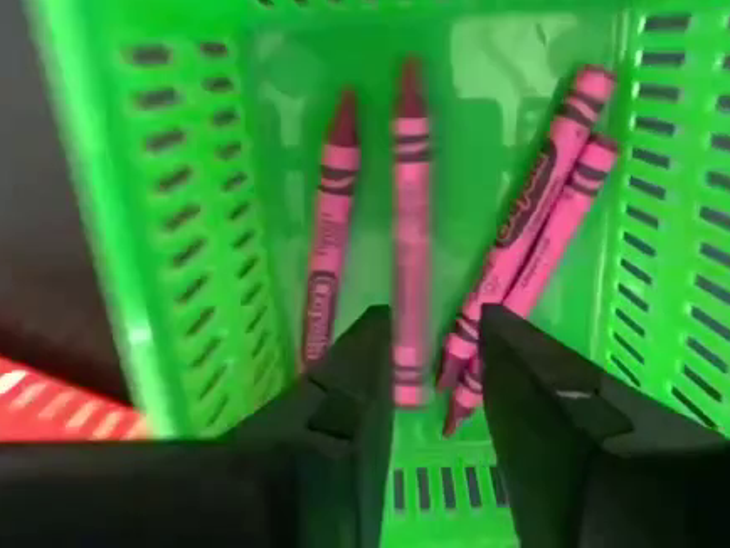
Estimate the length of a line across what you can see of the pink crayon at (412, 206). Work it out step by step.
Physical span ≈ 9.3 cm
Edges: (412, 59), (412, 405)
Span in the image = 405 - 59 = 346 px
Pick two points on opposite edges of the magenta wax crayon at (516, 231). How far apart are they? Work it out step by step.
Physical span ≈ 9.1 cm
Edges: (437, 384), (601, 69)
Span in the image = √((601 - 437)² + (384 - 69)²) = 355 px
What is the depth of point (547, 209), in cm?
13.0
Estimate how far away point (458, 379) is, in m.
0.152
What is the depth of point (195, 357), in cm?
10.3
